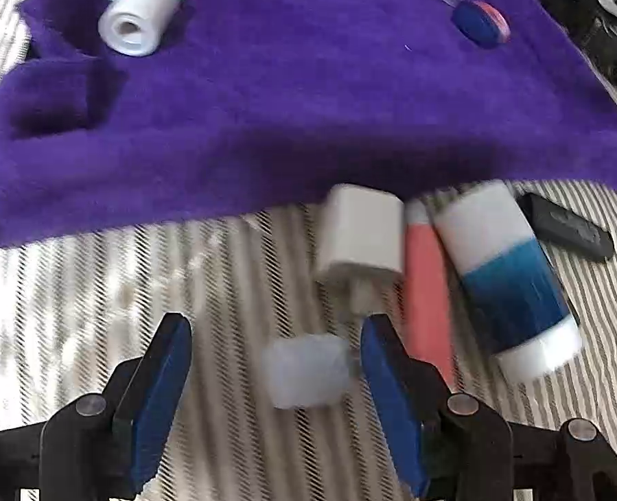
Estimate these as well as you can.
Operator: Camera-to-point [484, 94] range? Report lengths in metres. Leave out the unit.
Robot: 0.224
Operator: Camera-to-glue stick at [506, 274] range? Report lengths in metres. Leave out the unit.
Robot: 0.143
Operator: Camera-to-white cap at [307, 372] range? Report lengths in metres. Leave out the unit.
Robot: 0.124
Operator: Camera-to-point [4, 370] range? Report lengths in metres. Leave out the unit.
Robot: 0.114
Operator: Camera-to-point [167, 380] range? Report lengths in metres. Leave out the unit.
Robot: 0.092
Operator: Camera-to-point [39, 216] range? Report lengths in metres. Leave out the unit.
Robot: 0.126
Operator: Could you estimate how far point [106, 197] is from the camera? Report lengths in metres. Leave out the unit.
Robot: 0.129
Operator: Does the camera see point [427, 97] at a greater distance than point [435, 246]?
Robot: yep
